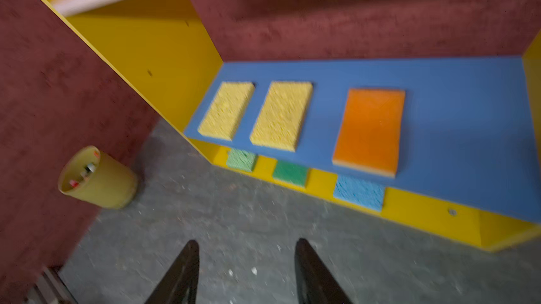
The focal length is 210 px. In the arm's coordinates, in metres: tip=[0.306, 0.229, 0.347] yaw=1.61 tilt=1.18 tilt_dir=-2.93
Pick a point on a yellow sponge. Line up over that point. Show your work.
Yellow sponge: at (275, 132)
Going straight down, the gripper lands at: (325, 296)
Error right in the picture ≈ -0.012 m
Error up in the picture ≈ 0.192 m
Picture right, in the arm's axes = (cos(yaw), sin(yaw)) = (cos(1.61), sin(1.61)) = (-0.039, 0.999)
Picture up, in the arm's axes = (-sin(yaw), cos(yaw)) = (-0.999, -0.039)
Move = error right × picture right + error up × picture up = -0.012 × (-0.039, 0.999) + 0.192 × (-0.999, -0.039) = (-0.191, -0.019) m
Target = tip + move = (0.306, 0.229) + (-0.191, -0.019) = (0.115, 0.210) m
Distance to move = √((-0.191)² + (-0.019)²) = 0.192 m
Lined up before the move (within 0.02 m)? 0.192 ≥ 0.02, so no
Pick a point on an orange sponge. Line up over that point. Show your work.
Orange sponge: at (366, 151)
Going straight down, the gripper lands at: (325, 296)
Error right in the picture ≈ 0.098 m
Error up in the picture ≈ 0.127 m
Picture right, in the arm's axes = (cos(yaw), sin(yaw)) = (cos(1.61), sin(1.61)) = (-0.039, 0.999)
Picture up, in the arm's axes = (-sin(yaw), cos(yaw)) = (-0.999, -0.039)
Move = error right × picture right + error up × picture up = 0.098 × (-0.039, 0.999) + 0.127 × (-0.999, -0.039) = (-0.131, 0.093) m
Target = tip + move = (0.306, 0.229) + (-0.131, 0.093) = (0.175, 0.322) m
Distance to move = √((-0.131)² + 0.093²) = 0.161 m
Lined up before the move (within 0.02 m)? 0.161 ≥ 0.02, so no
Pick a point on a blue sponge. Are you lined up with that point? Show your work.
Blue sponge: at (364, 193)
Going straight down, the gripper lands at: (325, 296)
Error right in the picture ≈ 0.100 m
Error up in the picture ≈ 0.130 m
Picture right, in the arm's axes = (cos(yaw), sin(yaw)) = (cos(1.61), sin(1.61)) = (-0.039, 0.999)
Picture up, in the arm's axes = (-sin(yaw), cos(yaw)) = (-0.999, -0.039)
Move = error right × picture right + error up × picture up = 0.100 × (-0.039, 0.999) + 0.130 × (-0.999, -0.039) = (-0.134, 0.095) m
Target = tip + move = (0.306, 0.229) + (-0.134, 0.095) = (0.172, 0.324) m
Distance to move = √((-0.134)² + 0.095²) = 0.164 m
Lined up (within 0.02 m)? 0.164 ≥ 0.02, so no
